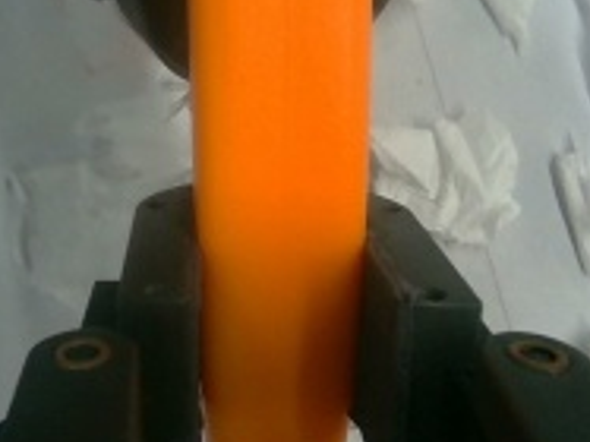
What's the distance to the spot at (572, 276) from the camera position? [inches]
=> Approx. 8.7in
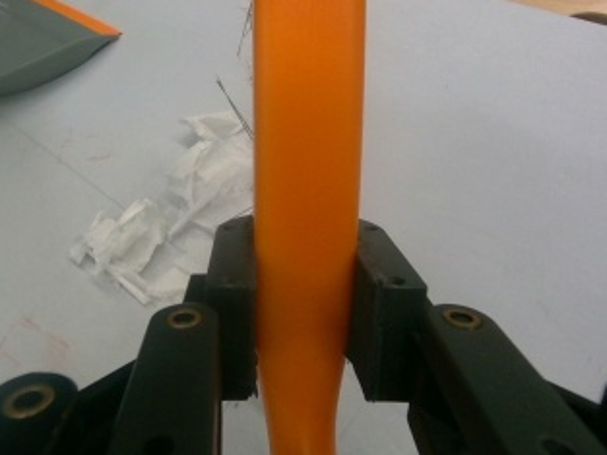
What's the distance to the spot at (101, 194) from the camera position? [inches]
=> Approx. 11.3in
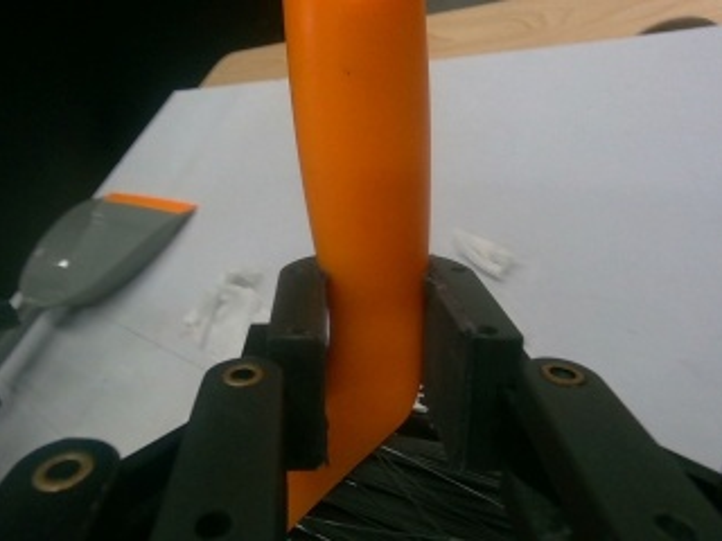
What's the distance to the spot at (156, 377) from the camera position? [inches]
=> Approx. 13.7in
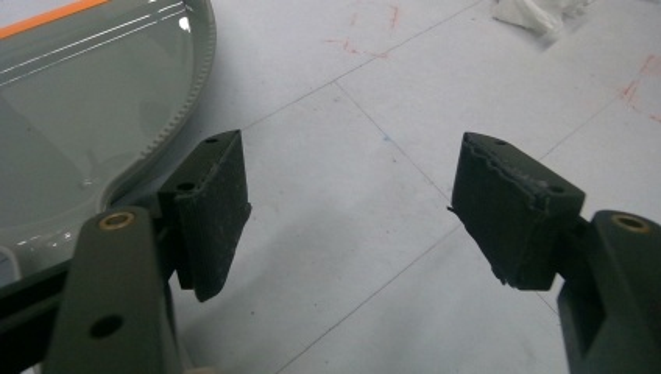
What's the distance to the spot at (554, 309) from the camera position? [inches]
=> Approx. 5.0in
